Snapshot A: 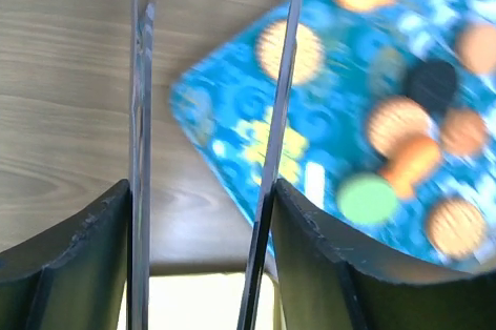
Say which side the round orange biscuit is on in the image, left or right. right
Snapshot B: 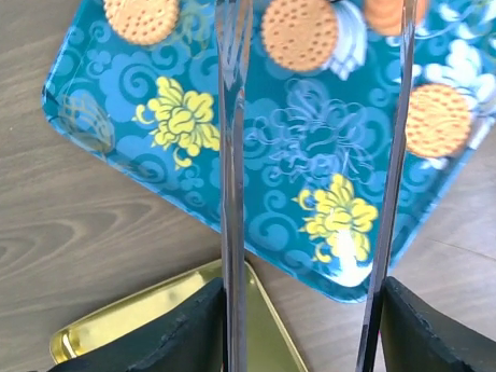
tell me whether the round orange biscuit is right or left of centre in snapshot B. right
